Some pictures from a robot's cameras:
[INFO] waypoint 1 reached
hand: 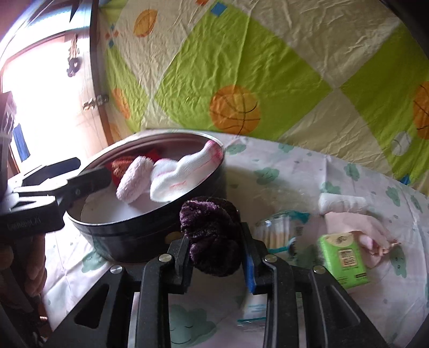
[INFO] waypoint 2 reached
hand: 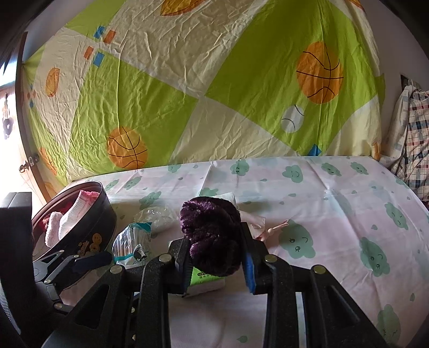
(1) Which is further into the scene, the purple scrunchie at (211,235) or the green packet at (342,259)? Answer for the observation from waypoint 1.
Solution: green packet
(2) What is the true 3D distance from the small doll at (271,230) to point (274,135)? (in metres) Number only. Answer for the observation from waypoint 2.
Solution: 0.276
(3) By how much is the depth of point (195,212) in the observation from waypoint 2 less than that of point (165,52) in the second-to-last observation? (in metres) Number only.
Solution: 0.275
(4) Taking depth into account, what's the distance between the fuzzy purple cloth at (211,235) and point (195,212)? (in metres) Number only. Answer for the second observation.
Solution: 0.018
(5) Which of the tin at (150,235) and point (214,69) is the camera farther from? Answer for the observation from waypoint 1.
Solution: point (214,69)
